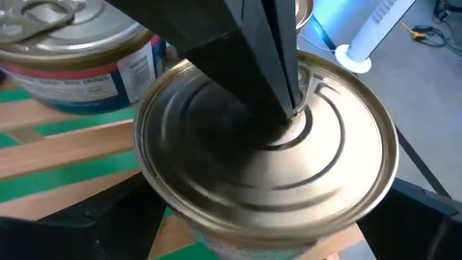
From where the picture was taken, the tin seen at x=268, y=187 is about 7.1 cm away.
